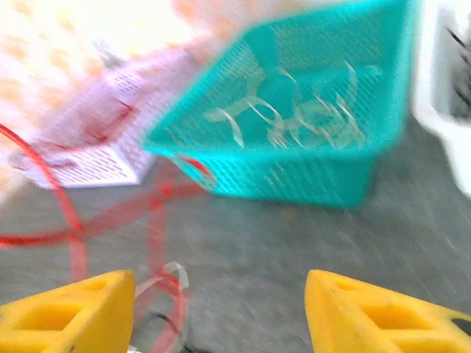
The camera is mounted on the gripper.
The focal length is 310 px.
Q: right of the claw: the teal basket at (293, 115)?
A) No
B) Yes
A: B
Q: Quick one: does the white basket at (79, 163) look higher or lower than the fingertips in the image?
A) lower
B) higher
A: B
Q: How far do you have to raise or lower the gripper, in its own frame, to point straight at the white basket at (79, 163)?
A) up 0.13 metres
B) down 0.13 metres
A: B
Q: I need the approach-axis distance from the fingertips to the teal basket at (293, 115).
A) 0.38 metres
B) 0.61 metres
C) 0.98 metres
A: A
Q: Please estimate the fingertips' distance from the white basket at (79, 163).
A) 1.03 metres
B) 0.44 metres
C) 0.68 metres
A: B
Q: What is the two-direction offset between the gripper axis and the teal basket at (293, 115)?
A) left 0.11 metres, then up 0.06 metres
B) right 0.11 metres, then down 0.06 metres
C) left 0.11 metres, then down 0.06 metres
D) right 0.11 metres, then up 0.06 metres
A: B
